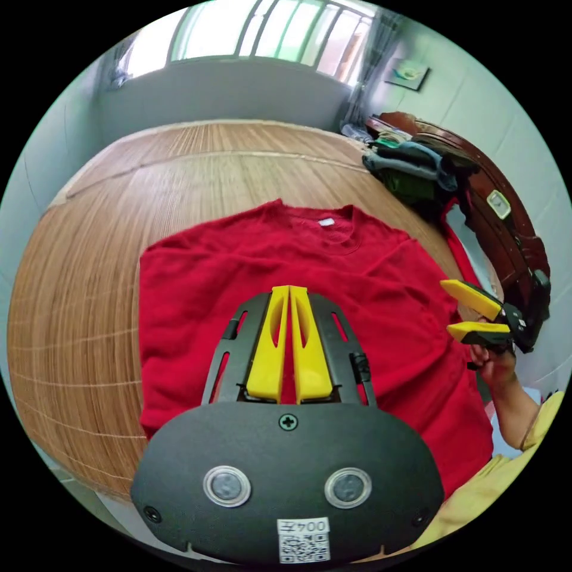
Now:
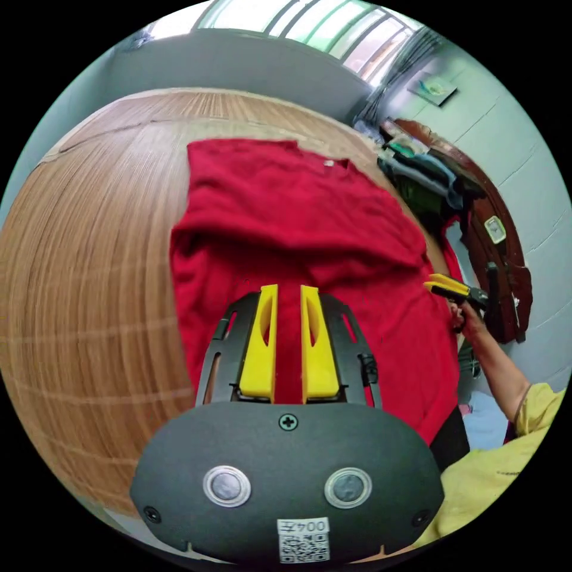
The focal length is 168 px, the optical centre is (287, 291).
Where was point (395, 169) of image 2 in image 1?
[377, 163]
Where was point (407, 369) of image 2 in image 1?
[392, 376]
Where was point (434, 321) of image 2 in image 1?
[433, 317]
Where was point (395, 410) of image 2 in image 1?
hidden
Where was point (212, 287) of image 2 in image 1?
[174, 310]
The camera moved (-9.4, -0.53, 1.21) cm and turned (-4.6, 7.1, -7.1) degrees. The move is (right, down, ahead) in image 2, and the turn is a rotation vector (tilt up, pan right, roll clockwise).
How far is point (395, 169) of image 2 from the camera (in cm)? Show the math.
Same point in image 1: (377, 163)
Lens distortion: too large to triangulate
Depth by eye ≈ 57.8 cm
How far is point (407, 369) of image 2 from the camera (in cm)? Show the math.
Same point in image 1: (392, 376)
Lens distortion: too large to triangulate
Depth by eye ≈ 23.9 cm
